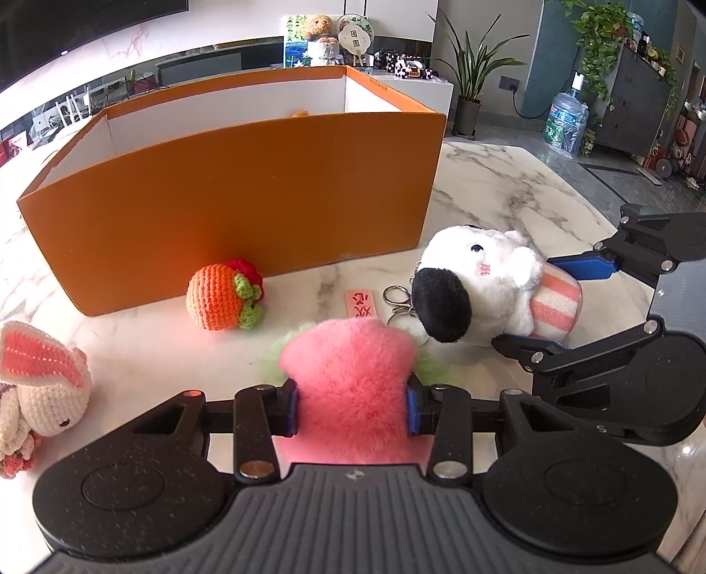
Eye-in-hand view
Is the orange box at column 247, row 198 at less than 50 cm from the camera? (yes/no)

yes

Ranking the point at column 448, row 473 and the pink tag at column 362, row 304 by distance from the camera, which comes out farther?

the pink tag at column 362, row 304

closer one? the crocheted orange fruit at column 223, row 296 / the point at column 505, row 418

the point at column 505, row 418

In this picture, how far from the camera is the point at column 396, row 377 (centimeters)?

11.6 cm

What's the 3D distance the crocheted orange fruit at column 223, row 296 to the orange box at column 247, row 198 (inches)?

2.4 in

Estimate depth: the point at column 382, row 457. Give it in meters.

0.104 m

